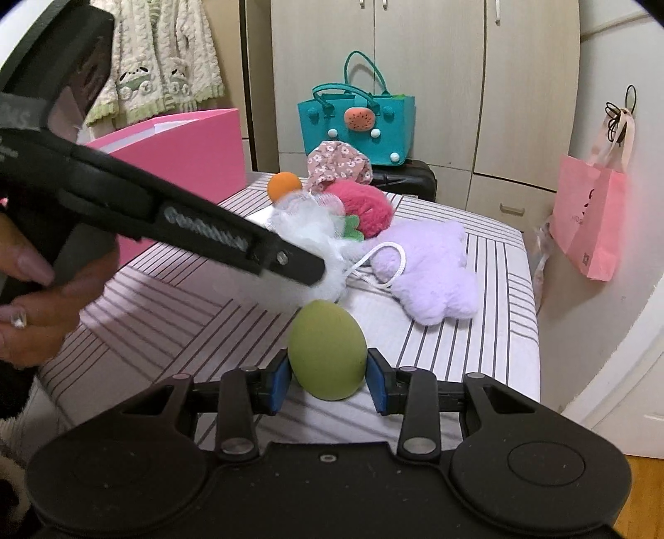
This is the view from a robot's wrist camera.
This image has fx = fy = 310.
the green egg-shaped sponge at <327, 350> z-depth - 0.126 m
Euclidean distance the green egg-shaped sponge at <327, 350> to the pouf at <307, 228> - 0.077 m
the spot at <158, 92> z distance from camera - 0.779 m
depth reading for the spot at <335, 269> - 0.171 m
camera-to-pouf at <307, 228> distance - 0.173 m
